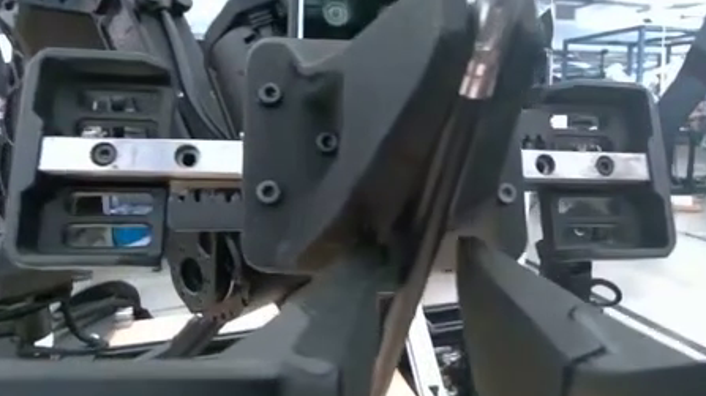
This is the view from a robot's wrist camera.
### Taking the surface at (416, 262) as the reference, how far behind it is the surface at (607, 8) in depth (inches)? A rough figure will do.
166 inches

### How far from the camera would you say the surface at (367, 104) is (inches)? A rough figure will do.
3 inches

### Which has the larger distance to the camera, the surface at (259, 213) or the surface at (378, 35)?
the surface at (259, 213)

